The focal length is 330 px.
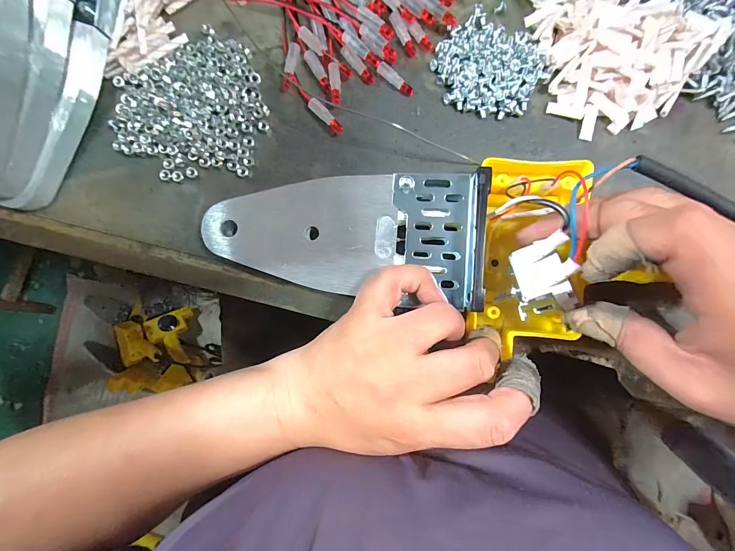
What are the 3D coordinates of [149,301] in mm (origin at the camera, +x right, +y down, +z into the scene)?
(-667, 80, 1008)

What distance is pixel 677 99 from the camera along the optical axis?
0.210 m

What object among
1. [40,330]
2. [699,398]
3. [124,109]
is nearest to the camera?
[699,398]

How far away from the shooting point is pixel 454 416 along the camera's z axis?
5.82 inches

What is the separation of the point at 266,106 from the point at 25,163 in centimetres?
14.4

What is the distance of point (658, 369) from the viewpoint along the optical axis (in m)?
0.147

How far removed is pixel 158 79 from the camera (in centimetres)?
20.9

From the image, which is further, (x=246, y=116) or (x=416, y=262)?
(x=246, y=116)

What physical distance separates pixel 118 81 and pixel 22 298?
120.2 cm

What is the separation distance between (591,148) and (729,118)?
90 millimetres

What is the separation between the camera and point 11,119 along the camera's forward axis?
0.591ft

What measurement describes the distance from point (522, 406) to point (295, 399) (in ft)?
0.386

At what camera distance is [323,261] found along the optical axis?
0.630ft

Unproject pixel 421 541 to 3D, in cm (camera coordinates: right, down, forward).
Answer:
(2.3, 11.2, 13.9)

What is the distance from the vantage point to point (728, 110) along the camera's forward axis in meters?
0.211

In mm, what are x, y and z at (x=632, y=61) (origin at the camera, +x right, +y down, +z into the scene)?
(158, -127, 196)

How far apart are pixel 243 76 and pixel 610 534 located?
31.5cm

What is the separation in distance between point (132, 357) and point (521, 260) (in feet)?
3.685

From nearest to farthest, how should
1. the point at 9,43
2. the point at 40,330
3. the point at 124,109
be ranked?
the point at 9,43 < the point at 124,109 < the point at 40,330

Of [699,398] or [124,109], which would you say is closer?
[699,398]

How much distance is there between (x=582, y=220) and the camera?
0.466ft

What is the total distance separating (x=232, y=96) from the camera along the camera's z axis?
0.687 ft

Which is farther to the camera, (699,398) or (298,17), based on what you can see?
(298,17)
